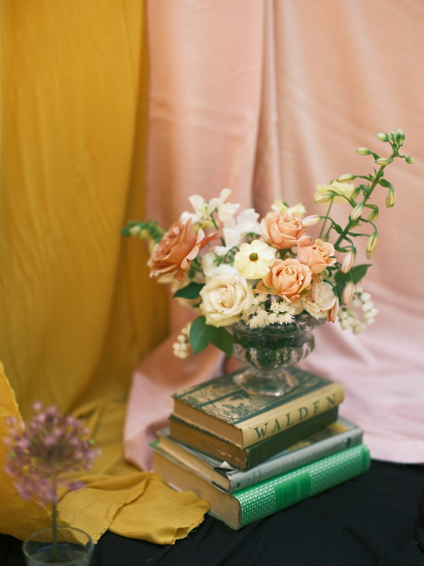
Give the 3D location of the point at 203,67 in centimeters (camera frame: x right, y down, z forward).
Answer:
(-2, -46, 119)

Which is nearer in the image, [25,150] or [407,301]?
[25,150]

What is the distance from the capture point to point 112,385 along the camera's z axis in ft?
4.46

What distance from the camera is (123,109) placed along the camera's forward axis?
119cm

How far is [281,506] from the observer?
3.19ft

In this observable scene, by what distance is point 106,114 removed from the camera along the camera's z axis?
1.18 metres

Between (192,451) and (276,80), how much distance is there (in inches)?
32.2

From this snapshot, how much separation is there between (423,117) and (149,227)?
65cm

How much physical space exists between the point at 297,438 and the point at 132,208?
64cm

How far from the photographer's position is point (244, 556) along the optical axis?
871 millimetres

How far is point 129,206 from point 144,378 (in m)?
0.40

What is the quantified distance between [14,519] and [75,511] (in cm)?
14

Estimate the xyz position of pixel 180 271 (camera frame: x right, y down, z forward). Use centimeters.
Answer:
(-5, -2, 97)

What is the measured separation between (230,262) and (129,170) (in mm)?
371

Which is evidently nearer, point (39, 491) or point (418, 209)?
point (39, 491)

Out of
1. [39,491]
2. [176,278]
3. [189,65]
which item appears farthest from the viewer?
[189,65]

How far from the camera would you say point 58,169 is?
3.81 feet

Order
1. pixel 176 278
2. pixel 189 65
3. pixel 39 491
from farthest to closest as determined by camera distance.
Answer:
1. pixel 189 65
2. pixel 176 278
3. pixel 39 491

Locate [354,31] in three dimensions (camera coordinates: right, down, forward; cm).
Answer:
(31, -55, 123)

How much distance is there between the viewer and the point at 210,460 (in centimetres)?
98

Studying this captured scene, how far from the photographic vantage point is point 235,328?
3.24 feet

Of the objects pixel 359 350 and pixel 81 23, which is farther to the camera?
pixel 359 350

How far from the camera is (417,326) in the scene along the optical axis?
1.33 m
